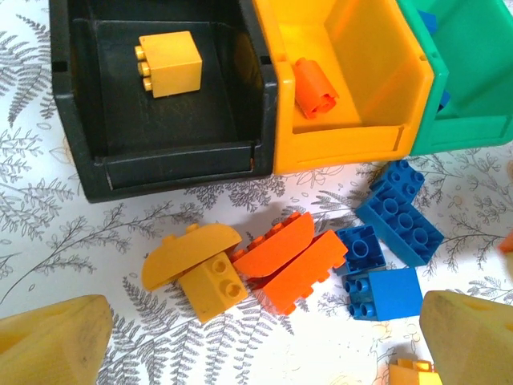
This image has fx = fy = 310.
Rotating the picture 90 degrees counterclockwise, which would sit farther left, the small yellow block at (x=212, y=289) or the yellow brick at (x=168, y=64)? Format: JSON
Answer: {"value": "the yellow brick"}
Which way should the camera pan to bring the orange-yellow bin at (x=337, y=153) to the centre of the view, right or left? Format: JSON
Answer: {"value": "right"}
